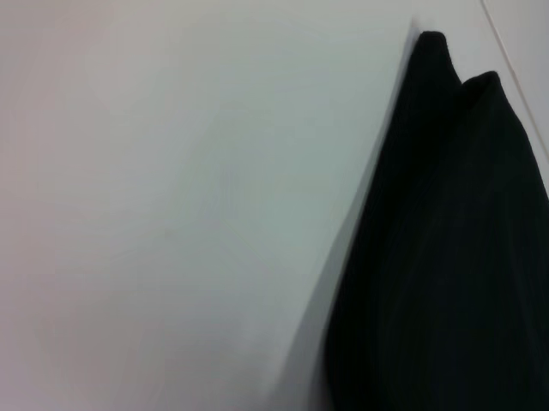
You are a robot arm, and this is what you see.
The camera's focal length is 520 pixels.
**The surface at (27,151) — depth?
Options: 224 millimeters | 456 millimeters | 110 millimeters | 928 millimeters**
110 millimeters

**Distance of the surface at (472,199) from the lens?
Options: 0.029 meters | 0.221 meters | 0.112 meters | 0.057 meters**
0.221 meters

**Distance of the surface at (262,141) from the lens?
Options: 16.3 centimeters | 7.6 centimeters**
16.3 centimeters

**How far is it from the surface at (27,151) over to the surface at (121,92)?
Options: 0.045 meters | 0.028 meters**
0.028 meters

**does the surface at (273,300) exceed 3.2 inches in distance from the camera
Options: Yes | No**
Yes

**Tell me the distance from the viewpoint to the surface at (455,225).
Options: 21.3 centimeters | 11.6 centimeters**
21.3 centimeters

